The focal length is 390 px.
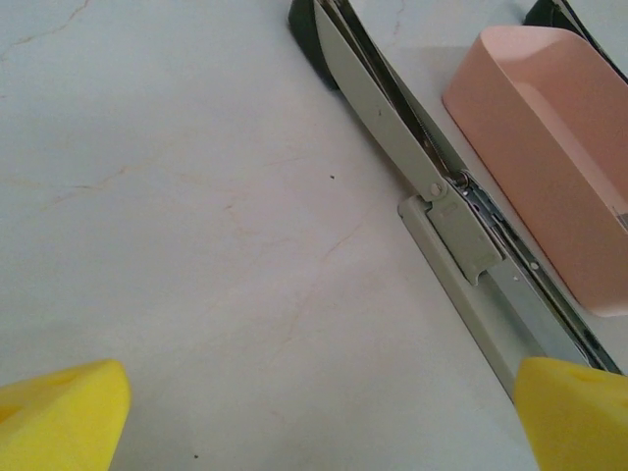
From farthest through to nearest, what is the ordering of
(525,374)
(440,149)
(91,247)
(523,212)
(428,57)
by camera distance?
(428,57) → (523,212) → (440,149) → (91,247) → (525,374)

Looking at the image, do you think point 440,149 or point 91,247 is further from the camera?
point 440,149

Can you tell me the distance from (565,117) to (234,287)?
0.292 metres

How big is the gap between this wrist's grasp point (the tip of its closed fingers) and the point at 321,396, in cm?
4.6

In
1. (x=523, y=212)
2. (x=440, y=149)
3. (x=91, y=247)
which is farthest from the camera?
(x=523, y=212)

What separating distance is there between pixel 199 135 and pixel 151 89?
0.030 metres

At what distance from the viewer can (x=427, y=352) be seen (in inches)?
6.22

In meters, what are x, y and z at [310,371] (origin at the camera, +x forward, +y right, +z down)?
(0.137, -0.001, 0.048)

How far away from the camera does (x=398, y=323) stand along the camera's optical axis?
0.160 metres

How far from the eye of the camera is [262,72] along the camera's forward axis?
0.199 metres

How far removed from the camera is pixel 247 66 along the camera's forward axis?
197 millimetres

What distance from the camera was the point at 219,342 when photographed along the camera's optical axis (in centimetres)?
13.0

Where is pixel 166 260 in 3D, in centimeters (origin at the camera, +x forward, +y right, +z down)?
(13.6, -5.2, 0.9)

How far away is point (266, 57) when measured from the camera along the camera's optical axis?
0.205 meters

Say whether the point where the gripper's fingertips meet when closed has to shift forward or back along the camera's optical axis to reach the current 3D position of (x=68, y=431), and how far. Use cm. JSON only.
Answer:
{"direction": "back", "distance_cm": 2.0}

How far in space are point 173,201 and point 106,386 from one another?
3.05 inches

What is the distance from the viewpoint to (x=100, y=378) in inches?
3.30

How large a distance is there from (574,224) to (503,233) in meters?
0.059

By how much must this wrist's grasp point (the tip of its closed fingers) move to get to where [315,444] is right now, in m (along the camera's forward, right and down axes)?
(0.033, -0.001, 0.034)

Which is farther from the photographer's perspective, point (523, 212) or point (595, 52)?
point (595, 52)

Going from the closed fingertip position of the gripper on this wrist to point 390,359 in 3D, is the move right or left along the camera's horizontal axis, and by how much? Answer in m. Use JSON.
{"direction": "right", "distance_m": 0.028}

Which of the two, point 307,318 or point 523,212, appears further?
point 523,212

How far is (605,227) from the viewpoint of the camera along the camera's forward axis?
0.600 feet

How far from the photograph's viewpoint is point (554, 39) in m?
0.270

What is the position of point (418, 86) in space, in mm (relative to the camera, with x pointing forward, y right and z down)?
(247, 67, -95)

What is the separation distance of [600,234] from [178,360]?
198mm

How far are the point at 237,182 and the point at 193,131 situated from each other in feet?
0.098
